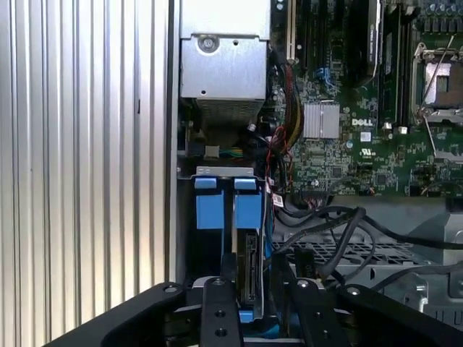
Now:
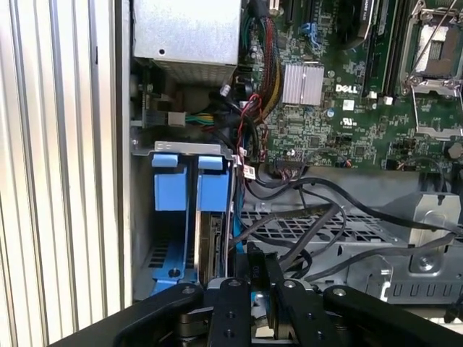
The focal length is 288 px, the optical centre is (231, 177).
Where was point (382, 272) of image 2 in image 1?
[417, 288]
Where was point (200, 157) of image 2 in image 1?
[236, 180]
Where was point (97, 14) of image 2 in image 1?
[141, 72]
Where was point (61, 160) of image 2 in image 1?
[105, 197]
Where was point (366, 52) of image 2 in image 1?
[377, 89]
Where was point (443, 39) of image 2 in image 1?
[448, 74]
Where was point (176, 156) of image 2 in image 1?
[214, 179]
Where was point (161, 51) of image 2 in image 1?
[203, 92]
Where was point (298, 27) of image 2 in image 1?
[313, 72]
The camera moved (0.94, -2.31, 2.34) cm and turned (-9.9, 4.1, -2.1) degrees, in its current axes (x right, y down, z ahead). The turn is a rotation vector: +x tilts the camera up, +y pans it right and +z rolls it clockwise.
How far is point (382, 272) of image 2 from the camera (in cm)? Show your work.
In image 1: (417, 288)
Lens distortion: small
With the camera's turn undone = (417, 288) rotated by (9.9, -4.1, 2.1) degrees = (378, 236)
Parallax in y = 236 - 272 = -36 px
Pixels from centre = 236 - 177 = 59 px
Depth = (focal length * move down - pixels from centre * move ahead) / parallax = (288 * (-2.31) - 59 * 2.34) / (-36) = (-665.28 - 138.06) / (-36) = -803.34 / (-36) = 22.3 cm
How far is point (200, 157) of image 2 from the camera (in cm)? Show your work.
In image 1: (236, 180)
Lens distortion: small
With the camera's turn undone = (236, 180) rotated by (9.9, -4.1, 2.1) degrees = (216, 130)
Parallax in y = 130 - 157 = -27 px
Pixels from centre = 130 - 177 = -47 px
Depth = (focal length * move down - pixels from centre * move ahead) / parallax = (288 * (-2.31) - (-47) * 2.34) / (-27) = (-665.28 - (-109.98)) / (-27) = -555.3 / (-27) = 20.6 cm
